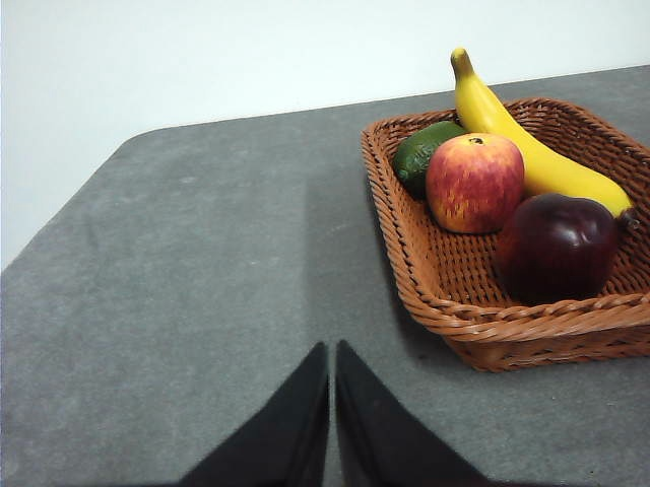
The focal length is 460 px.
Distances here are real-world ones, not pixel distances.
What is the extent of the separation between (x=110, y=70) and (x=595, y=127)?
61.6 cm

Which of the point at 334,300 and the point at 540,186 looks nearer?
the point at 334,300

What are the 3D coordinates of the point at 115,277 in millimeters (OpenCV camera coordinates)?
(-174, 27, 372)

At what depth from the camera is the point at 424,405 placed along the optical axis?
241 millimetres

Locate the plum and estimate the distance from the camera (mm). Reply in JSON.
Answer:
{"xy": [556, 246], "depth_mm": 245}

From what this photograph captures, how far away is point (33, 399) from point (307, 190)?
288 mm

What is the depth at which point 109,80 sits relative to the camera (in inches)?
26.10

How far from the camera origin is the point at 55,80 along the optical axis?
656 mm

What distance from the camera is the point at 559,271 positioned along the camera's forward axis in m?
0.247

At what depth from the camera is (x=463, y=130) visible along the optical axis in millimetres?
401

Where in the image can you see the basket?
[426,269]

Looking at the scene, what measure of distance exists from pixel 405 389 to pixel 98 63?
63.7cm

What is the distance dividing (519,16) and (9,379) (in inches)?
28.47

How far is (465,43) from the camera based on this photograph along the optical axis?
0.672 meters

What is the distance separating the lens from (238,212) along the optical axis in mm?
445

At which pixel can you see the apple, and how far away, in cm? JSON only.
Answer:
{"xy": [473, 183], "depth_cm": 31.4}

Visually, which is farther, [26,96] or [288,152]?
[26,96]

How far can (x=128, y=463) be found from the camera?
0.761ft

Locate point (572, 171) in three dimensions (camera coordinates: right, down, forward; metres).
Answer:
(0.170, -0.052, 0.330)

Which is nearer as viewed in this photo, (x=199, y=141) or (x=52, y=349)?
(x=52, y=349)
